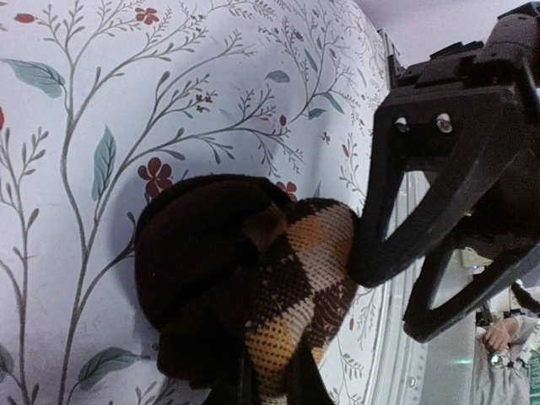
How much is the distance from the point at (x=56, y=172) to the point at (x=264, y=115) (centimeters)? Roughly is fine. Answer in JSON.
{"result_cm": 11}

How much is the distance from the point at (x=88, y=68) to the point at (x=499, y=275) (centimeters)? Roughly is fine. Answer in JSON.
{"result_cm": 20}

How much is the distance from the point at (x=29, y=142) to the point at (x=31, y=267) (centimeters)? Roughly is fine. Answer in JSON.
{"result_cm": 4}

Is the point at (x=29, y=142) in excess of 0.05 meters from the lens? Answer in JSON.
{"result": true}

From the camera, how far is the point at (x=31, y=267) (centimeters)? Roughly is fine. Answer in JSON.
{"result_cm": 7}

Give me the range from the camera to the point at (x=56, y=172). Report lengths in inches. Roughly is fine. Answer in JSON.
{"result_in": 3}

